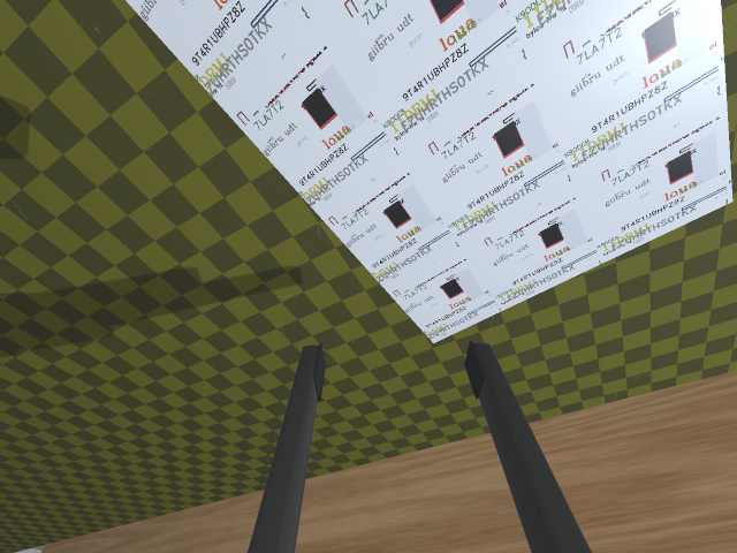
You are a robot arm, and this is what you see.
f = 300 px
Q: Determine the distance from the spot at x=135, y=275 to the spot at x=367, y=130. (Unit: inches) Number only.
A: 7.6
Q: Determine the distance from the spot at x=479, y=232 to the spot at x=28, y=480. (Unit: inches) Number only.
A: 26.0
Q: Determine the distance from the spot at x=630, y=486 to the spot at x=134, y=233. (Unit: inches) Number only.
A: 23.6
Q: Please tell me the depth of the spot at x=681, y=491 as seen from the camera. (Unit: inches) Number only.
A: 14.2
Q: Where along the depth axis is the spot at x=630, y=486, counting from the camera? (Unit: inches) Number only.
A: 15.1
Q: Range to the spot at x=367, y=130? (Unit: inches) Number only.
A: 6.4
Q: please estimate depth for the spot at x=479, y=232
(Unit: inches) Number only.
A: 7.7
